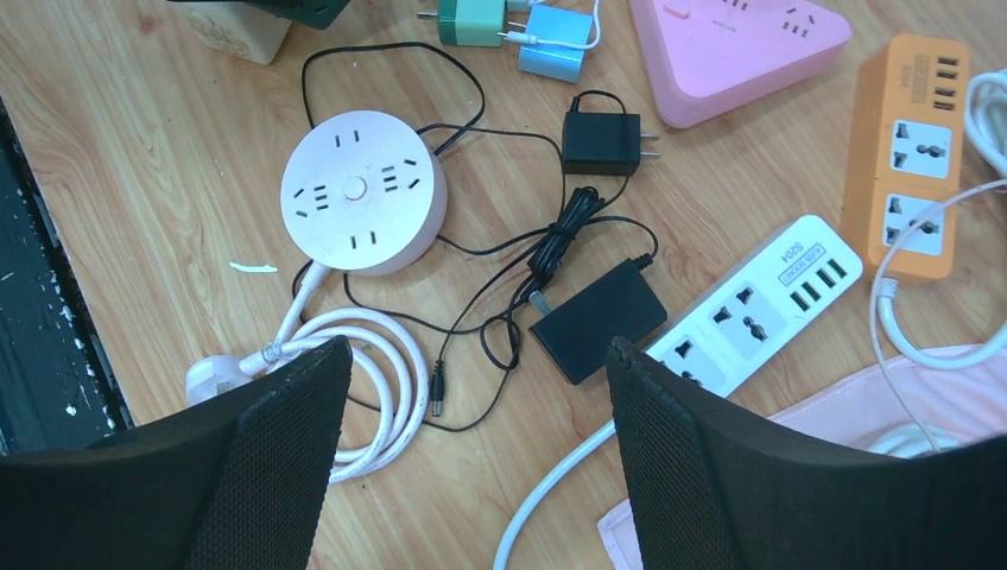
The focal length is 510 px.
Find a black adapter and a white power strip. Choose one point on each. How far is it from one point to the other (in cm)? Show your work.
Black adapter: at (616, 309), depth ≈ 30.0 cm
White power strip: at (802, 267), depth ≈ 30.2 cm
Difference across the image ≈ 11.4 cm
Depth difference = 30.2 - 30.0 = 0.2 cm
Straight-line distance = √(difference across the image² + depth difference²) = √(11.4² + 0.2²) = 11.4 cm
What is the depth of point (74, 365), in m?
0.332
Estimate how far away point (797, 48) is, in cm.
32.0
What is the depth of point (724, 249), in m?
0.336
